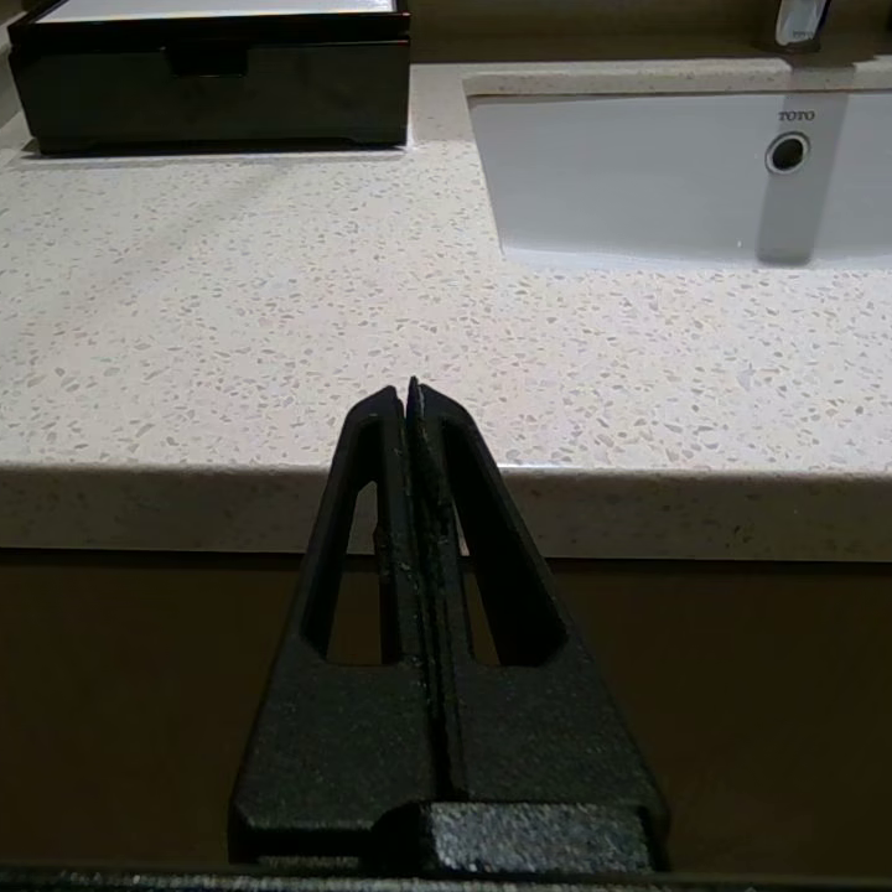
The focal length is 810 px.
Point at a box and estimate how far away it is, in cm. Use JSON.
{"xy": [209, 88], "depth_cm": 43.5}
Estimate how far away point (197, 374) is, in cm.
28.7
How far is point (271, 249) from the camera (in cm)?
36.1
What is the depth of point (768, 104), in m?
0.57
